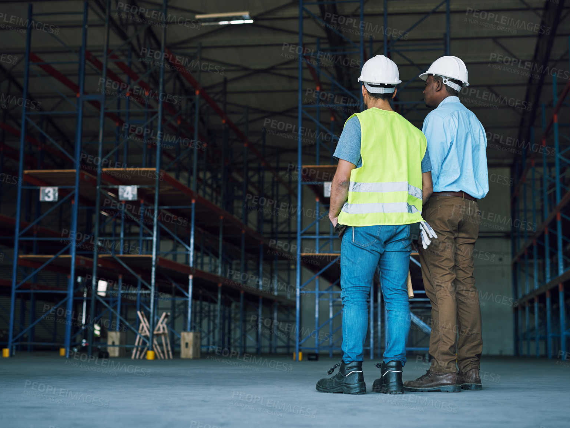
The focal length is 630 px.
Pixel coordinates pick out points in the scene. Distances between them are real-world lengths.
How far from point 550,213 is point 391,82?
1436 centimetres

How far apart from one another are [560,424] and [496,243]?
1069 inches

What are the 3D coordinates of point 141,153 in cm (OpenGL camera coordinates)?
(-623, 263, -2745)

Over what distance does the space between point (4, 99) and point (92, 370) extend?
57.2 ft

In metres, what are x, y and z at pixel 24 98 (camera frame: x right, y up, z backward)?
(-5.09, 2.27, -12.41)

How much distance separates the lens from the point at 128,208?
1649 centimetres

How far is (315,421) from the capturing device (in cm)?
254

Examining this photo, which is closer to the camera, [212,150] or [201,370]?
[201,370]

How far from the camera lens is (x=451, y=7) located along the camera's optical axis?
17821mm

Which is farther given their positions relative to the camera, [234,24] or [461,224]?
[234,24]

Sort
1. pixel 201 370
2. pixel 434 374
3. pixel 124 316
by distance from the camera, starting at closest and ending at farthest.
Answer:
pixel 434 374, pixel 201 370, pixel 124 316

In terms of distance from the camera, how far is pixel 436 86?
14.9 ft

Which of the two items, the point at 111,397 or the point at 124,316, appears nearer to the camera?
the point at 111,397

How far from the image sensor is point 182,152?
2332 cm

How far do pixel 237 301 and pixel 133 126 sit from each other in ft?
27.5

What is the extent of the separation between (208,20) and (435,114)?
11953 millimetres

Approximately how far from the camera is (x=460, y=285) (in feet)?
14.4

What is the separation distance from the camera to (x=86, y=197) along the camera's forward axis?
49.6 ft

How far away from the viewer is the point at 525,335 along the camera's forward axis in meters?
25.3

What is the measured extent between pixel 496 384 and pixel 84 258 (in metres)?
10.7

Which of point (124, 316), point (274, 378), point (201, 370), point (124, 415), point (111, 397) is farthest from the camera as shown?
point (124, 316)

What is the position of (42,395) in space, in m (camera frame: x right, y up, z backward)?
(-1.32, -0.99, -3.45)

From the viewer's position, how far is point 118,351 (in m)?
14.3
